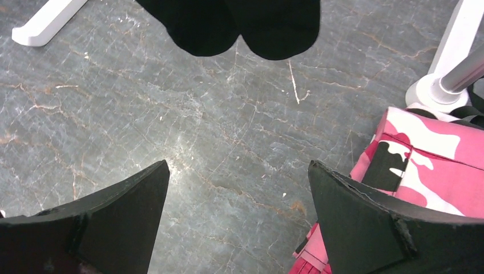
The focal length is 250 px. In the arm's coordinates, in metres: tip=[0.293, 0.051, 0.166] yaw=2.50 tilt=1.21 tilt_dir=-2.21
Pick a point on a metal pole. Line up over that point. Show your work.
Metal pole: at (466, 73)
Going straight down, the gripper lands at: (243, 192)
Offset right in the image ≈ 0.235 m
Offset up in the image ≈ 0.110 m
Image right, in the arm's axes = (cos(yaw), sin(yaw)) = (cos(2.50), sin(2.50)) = (-0.801, 0.598)
Image up, in the arm's axes = (-sin(yaw), cos(yaw)) = (-0.598, -0.801)
Move = offset right × image right + offset up × image up = 0.235 × (-0.801, 0.598) + 0.110 × (-0.598, -0.801) = (-0.254, 0.052) m
New position = tip + move = (0.293, 0.051) + (-0.254, 0.052) = (0.039, 0.103) m
Length of the move = √((-0.254)² + 0.052²) = 0.259 m
Already lined up (within 0.02 m)? 0.259 ≥ 0.02, so no
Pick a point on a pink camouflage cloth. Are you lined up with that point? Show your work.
Pink camouflage cloth: at (420, 162)
Going straight down, the gripper lands at: (243, 192)
Offset right in the image ≈ 0.177 m
Offset up in the image ≈ 0.021 m
Image right, in the arm's axes = (cos(yaw), sin(yaw)) = (cos(2.50), sin(2.50)) = (-0.801, 0.598)
Image up, in the arm's axes = (-sin(yaw), cos(yaw)) = (-0.598, -0.801)
Move = offset right × image right + offset up × image up = 0.177 × (-0.801, 0.598) + 0.021 × (-0.598, -0.801) = (-0.154, 0.089) m
New position = tip + move = (0.293, 0.051) + (-0.154, 0.089) = (0.139, 0.140) m
Length of the move = √((-0.154)² + 0.089²) = 0.178 m
Lined up (within 0.02 m)? 0.178 ≥ 0.02, so no
